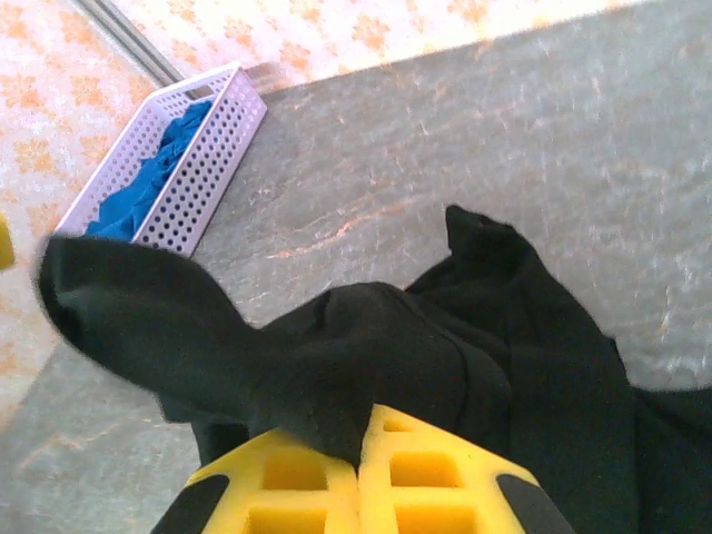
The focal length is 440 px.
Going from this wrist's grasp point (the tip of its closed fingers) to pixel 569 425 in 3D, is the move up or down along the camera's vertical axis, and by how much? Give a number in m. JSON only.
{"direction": "down", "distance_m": 0.050}

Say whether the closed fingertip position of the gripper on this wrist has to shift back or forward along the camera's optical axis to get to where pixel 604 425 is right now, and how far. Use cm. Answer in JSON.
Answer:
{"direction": "forward", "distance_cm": 12.7}

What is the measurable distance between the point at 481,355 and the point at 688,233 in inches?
7.10

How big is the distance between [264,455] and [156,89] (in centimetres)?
89.3

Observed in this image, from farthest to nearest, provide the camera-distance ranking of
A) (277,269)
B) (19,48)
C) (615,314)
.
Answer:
1. (19,48)
2. (277,269)
3. (615,314)

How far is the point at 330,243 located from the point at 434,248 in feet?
0.397

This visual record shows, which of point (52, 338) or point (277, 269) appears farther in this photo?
point (52, 338)

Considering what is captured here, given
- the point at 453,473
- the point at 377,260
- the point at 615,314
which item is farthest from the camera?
the point at 377,260

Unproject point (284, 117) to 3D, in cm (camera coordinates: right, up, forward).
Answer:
(-11.6, 22.1, 65.8)

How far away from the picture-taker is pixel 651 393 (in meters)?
0.229

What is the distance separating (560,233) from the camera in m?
0.341

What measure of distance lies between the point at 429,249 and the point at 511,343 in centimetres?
14.3

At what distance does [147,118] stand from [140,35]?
13.8 cm

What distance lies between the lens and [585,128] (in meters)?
0.380

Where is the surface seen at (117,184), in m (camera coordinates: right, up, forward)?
(-0.410, 0.133, 0.727)

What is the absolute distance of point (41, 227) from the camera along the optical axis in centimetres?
66.5

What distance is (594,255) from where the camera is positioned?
0.319 m

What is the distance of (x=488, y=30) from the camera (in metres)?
0.520

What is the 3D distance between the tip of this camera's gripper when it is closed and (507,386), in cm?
17.0

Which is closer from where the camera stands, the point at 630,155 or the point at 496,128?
the point at 630,155

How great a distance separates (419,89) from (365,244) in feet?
0.734

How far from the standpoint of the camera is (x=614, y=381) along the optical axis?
228 mm

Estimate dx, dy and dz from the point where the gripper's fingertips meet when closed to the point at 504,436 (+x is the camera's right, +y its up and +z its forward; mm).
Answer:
(77, -58, 140)

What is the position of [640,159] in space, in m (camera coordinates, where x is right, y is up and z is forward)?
(0.221, 0.082, 0.340)

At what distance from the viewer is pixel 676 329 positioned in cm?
26.9

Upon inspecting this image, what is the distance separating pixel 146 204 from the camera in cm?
53.9

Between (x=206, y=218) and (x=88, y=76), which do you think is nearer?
(x=206, y=218)
